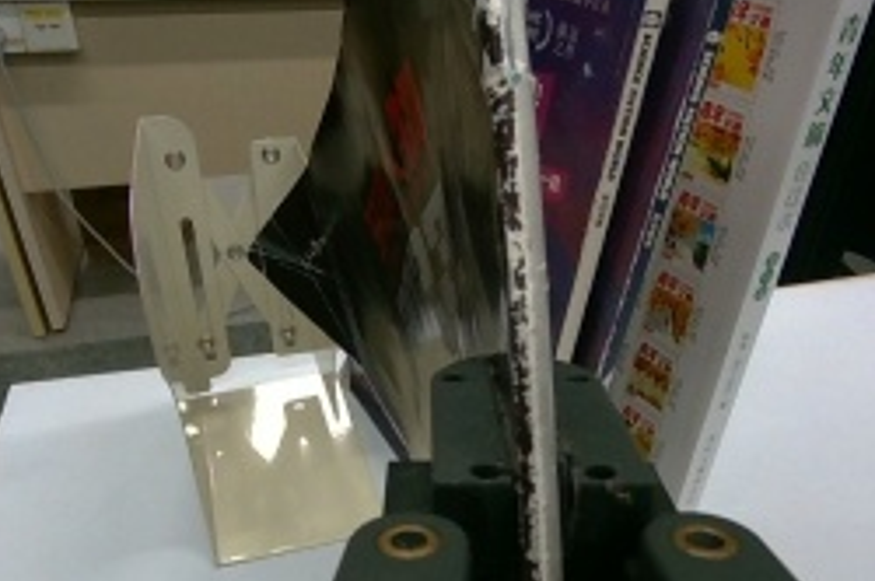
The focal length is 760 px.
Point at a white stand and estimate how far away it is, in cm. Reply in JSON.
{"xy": [285, 484], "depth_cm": 40.7}
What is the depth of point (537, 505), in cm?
7.4
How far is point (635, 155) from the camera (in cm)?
24.9
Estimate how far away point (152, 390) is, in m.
0.467
